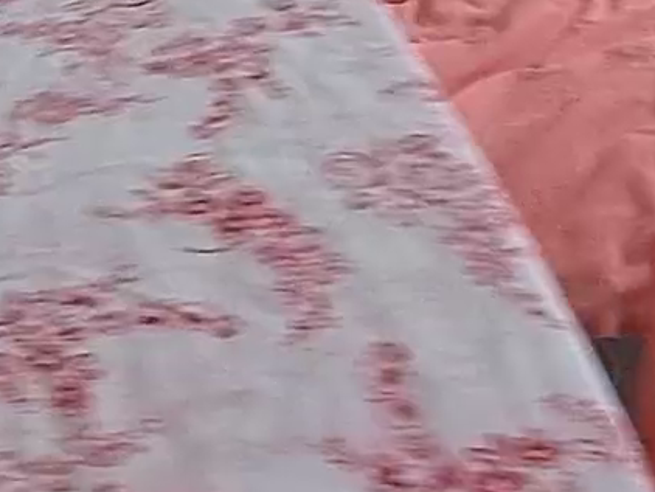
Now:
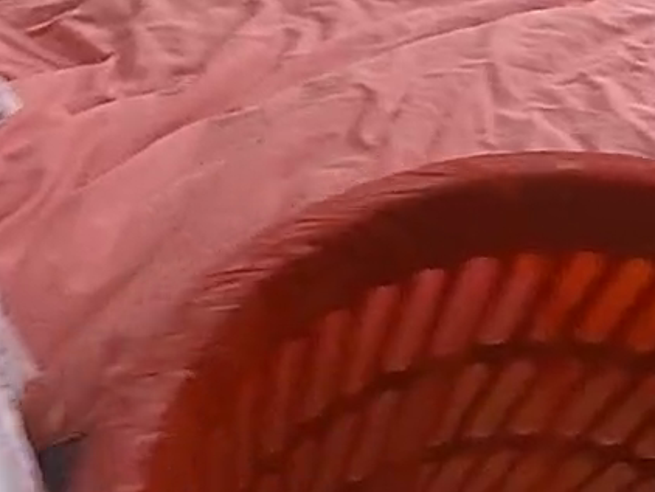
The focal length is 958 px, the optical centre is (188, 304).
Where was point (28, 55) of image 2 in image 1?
out of view
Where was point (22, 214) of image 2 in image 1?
hidden
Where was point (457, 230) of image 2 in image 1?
out of view
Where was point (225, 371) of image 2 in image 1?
out of view
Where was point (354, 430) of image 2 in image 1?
out of view
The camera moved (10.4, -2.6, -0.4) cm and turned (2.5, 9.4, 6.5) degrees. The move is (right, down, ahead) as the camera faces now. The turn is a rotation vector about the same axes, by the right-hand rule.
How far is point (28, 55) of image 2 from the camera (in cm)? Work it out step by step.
Match in image 1: out of view, so can't triangulate
Depth by eye ≈ 86.5 cm
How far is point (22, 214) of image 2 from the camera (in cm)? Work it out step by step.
Match in image 1: hidden, so can't triangulate
Depth by eye ≈ 65.6 cm
